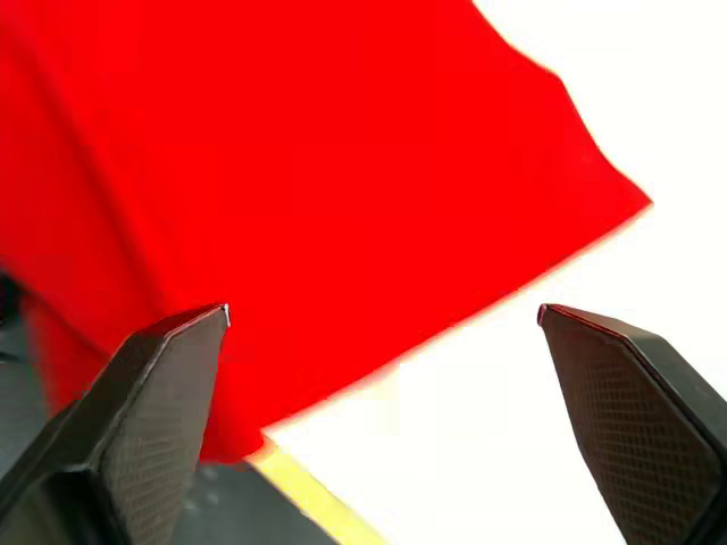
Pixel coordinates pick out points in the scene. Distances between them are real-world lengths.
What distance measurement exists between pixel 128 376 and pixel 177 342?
0.47 inches

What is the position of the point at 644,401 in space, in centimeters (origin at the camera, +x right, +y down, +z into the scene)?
(4.2, 2.0, 6.5)

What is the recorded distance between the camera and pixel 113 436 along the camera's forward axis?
5.6 cm

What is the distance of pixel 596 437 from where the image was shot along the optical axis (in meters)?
0.079

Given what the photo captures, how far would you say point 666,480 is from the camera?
63mm

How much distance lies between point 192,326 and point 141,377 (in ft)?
0.068

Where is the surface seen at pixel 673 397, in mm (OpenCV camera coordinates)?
(43, 18, 61)

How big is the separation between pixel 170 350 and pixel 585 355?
0.074 meters

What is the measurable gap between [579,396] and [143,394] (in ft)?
0.255

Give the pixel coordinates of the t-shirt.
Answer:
[285,170]

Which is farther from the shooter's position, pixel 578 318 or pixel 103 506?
pixel 578 318

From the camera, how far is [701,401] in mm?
60

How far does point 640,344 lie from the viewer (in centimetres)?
7.0

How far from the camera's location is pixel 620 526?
0.075 m

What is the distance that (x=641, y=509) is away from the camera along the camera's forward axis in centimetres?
6.8

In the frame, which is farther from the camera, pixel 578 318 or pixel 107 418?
pixel 578 318

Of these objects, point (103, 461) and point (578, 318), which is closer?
point (103, 461)

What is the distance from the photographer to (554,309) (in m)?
0.102
